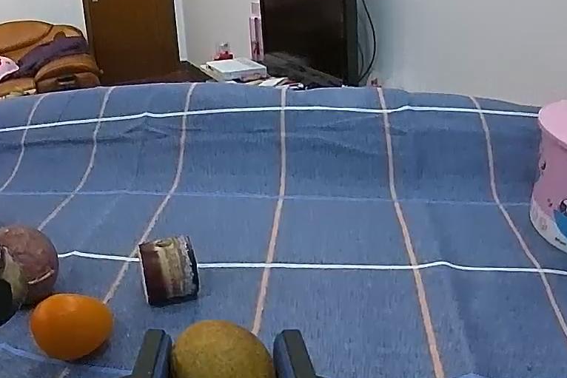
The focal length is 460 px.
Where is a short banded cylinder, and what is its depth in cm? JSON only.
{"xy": [169, 269], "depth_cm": 23.7}
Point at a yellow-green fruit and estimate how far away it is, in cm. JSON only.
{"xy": [223, 370], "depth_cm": 10.4}
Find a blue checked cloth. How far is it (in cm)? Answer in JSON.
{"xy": [509, 345], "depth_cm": 18.9}
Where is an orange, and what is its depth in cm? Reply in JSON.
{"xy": [70, 325], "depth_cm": 20.1}
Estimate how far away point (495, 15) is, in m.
0.948
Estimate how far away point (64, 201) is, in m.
0.367
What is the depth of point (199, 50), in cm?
380.9
